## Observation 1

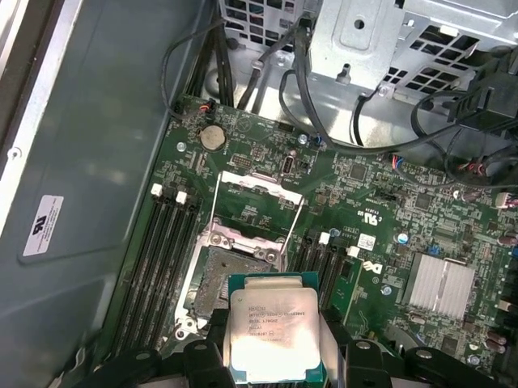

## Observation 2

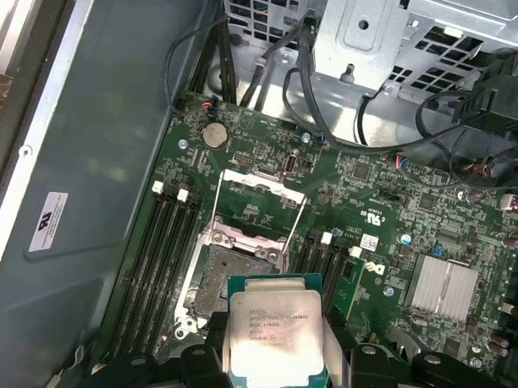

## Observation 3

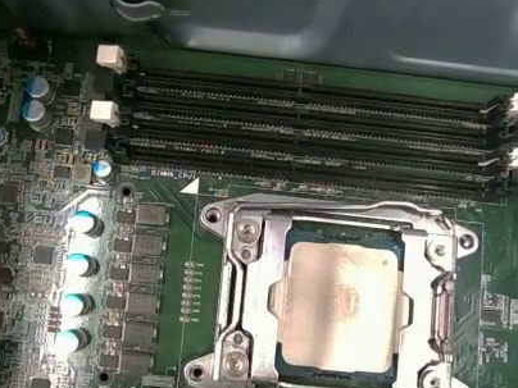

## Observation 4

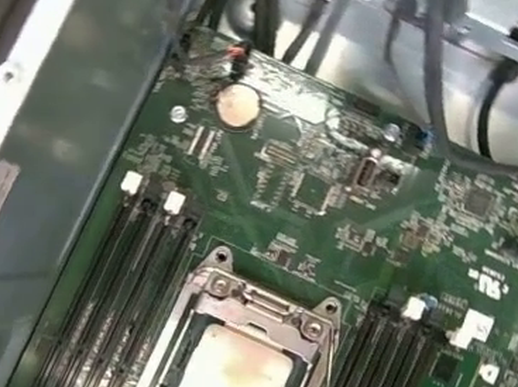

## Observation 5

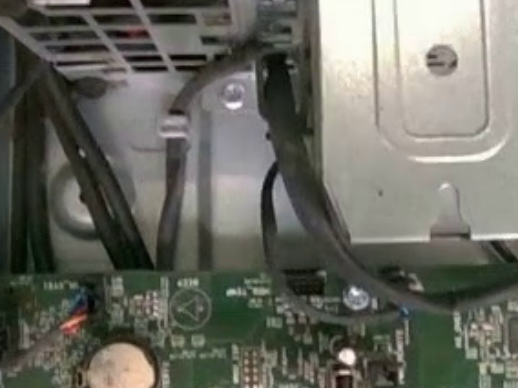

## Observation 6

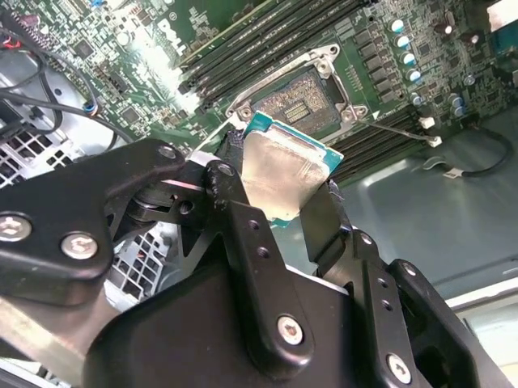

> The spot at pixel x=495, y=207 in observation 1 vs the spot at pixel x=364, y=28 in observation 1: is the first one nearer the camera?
No.
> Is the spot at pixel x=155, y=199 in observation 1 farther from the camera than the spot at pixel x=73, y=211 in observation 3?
Yes.
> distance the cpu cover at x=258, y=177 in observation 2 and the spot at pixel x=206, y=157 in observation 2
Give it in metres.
0.047m.
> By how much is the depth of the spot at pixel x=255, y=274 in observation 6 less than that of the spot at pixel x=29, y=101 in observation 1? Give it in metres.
0.047m.
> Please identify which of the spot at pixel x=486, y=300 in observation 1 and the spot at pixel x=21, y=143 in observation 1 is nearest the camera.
The spot at pixel x=21, y=143 in observation 1.
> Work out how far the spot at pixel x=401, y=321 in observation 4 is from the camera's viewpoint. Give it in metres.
0.252m.
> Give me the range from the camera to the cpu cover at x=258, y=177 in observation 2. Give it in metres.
0.274m.
